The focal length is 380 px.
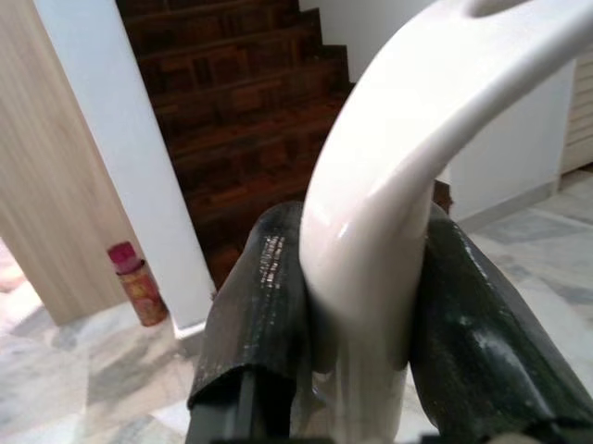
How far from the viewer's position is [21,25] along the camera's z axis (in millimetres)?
1031

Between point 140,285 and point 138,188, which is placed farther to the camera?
point 140,285

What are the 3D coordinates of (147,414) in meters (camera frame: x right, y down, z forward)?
(-0.388, 0.521, 0.978)

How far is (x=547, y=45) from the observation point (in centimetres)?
7.1

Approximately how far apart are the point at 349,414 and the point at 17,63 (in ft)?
4.414

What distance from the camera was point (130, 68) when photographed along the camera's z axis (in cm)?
84.0

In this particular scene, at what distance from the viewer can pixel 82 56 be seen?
32.28 inches

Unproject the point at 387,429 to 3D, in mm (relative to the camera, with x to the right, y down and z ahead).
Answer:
(20, 48, 83)

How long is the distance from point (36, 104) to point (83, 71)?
41.5cm

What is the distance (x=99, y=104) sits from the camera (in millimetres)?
838

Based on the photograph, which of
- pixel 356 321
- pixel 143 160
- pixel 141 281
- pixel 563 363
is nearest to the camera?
pixel 356 321

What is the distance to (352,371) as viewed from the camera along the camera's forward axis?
69 millimetres

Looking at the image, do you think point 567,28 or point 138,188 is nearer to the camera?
point 567,28

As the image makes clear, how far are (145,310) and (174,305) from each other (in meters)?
0.276

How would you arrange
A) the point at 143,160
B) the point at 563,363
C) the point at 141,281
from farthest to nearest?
the point at 141,281 → the point at 143,160 → the point at 563,363

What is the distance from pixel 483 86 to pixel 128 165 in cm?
91.7

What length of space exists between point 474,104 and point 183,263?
3.294ft

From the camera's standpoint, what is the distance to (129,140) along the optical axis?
2.842 feet

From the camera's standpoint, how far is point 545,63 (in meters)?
0.073

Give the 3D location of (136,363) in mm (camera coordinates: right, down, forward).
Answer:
(-490, 455, 1149)

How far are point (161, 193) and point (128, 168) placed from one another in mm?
94

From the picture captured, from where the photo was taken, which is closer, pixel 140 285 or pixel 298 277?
pixel 298 277

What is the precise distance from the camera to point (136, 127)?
86.3 cm
